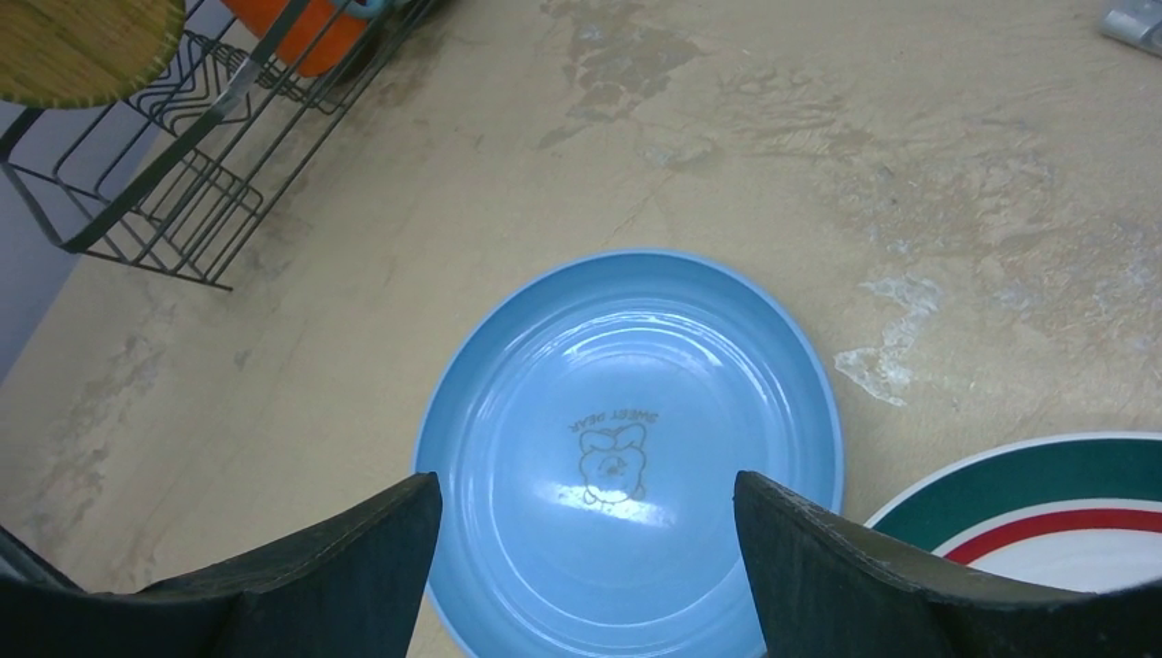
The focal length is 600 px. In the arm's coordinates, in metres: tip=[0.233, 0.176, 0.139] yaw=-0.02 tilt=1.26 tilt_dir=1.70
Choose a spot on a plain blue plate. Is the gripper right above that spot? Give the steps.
Plain blue plate: pixel (631, 453)
Spot straight below the gripper: (711, 550)
Offset right in the image: about -0.032 m
Offset up in the image: about 0.044 m
Image right, in the arm's axes = (cos(yaw), sin(yaw)) = (cos(-0.02), sin(-0.02)) = (1.000, -0.020)
Image up, in the arm's axes = (-sin(yaw), cos(yaw)) = (0.020, 1.000)
Move = offset right * image right + offset up * image up = -0.032 * (1.000, -0.020) + 0.044 * (0.020, 1.000) = (-0.031, 0.045) m
Goal = tip + move = (0.233, 0.176) + (-0.031, 0.045) = (0.202, 0.221) m
Length of the move = sqrt((-0.031)^2 + 0.045^2) = 0.055 m
Lined up (within 0.02 m)? 0.055 >= 0.02, so no
